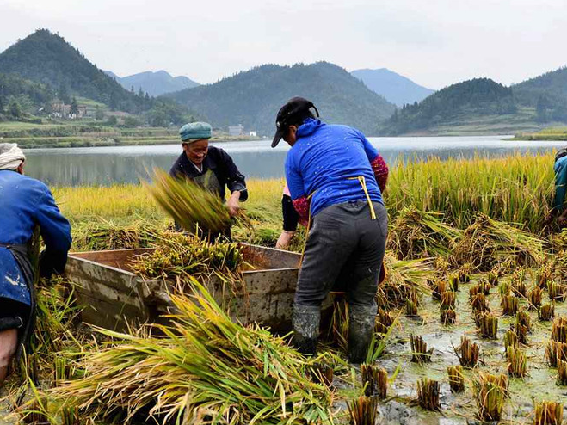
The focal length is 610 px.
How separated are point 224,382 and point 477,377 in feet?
5.55

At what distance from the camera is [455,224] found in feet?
27.2

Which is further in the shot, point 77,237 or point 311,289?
point 77,237

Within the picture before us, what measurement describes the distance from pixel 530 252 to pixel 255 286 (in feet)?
14.3

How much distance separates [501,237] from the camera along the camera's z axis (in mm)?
7446

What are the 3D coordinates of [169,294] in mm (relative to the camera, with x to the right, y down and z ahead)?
(-663, 479, 3579)

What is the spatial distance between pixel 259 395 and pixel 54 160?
46978 millimetres

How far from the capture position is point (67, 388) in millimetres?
3346

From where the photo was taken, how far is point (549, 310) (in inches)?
202

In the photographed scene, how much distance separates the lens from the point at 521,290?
5945mm

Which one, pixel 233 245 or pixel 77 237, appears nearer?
pixel 233 245

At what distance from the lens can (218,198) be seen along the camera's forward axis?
5.13 meters

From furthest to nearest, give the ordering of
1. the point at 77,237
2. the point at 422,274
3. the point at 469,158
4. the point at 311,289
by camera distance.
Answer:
the point at 469,158 > the point at 77,237 > the point at 422,274 > the point at 311,289

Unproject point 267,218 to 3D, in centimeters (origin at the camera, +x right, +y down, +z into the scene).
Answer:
(-26, 9, 961)

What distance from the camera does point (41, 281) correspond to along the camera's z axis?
4.53 metres

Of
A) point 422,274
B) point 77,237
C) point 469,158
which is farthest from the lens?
point 469,158

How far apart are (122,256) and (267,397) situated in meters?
2.38

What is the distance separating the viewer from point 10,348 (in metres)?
3.99

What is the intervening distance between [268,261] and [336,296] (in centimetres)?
83

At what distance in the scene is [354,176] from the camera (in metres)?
4.08

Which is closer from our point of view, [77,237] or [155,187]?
[155,187]

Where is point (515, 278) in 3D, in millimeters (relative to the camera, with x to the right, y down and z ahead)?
(2509, 709, 6534)

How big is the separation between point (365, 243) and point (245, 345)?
1125 millimetres
